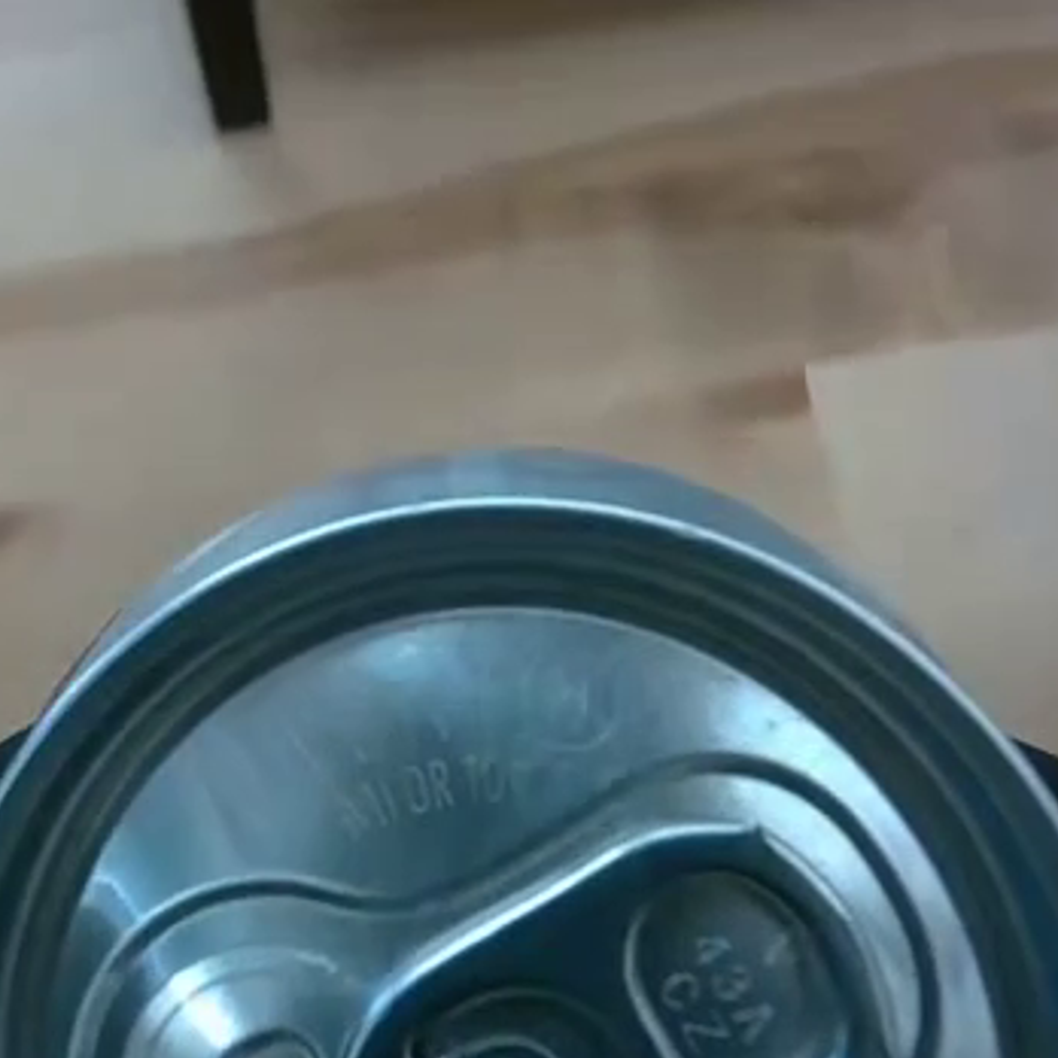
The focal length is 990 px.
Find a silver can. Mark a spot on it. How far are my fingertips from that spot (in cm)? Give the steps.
Where the fingertips would meet: pixel (507, 710), depth ≈ 10.9 cm
Silver can: pixel (509, 804), depth ≈ 6.3 cm
Forward = object depth − fingertip depth = 6.3 − 10.9 = -4.6 cm
Right of the fingertips ≈ -0.4 cm
Down from the fingertips ≈ -0.2 cm
Distance = √(forward² + right² + down²) = √((-4.6)² + (-0.4)² + (-0.2)²) = 4.6 cm
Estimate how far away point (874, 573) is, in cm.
18.0
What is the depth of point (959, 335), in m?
0.190
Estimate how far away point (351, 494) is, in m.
0.068
